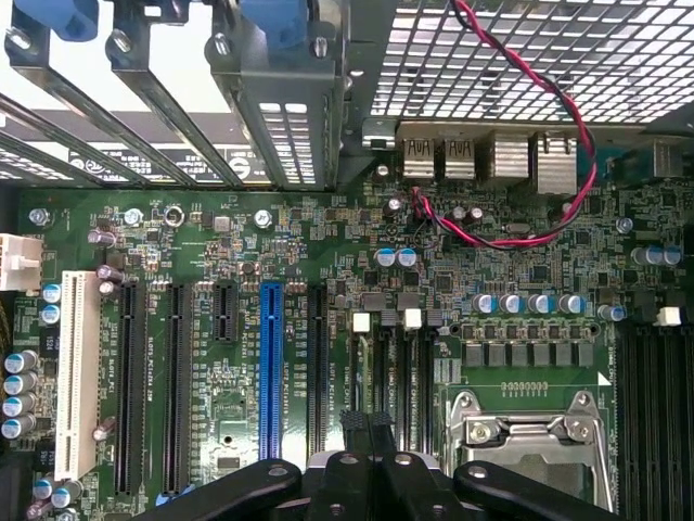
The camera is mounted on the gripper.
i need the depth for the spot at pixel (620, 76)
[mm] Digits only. 130
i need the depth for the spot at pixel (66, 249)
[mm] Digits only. 193
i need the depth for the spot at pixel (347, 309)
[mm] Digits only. 197
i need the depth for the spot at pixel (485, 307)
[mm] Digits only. 192
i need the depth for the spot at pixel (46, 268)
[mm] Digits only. 192
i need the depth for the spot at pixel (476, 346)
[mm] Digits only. 195
